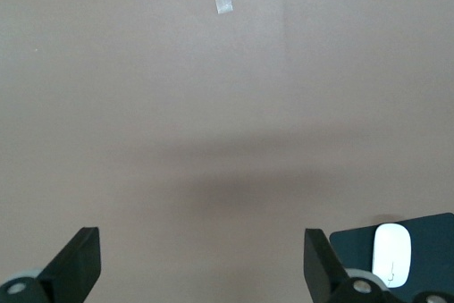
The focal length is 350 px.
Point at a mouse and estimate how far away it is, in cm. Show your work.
Position in the image: (391, 254)
Edges: (373, 254), (410, 256)
Span in the image = √((410 − 373)² + (256 − 254)²) = 37 px
True span ≈ 5.9 cm
Distance from the camera = focal length × true span / span in the image = 350 × 5.9 / 37 = 55.8 cm
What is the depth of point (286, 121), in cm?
56.6
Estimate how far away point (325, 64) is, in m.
0.550
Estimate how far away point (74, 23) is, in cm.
57.4
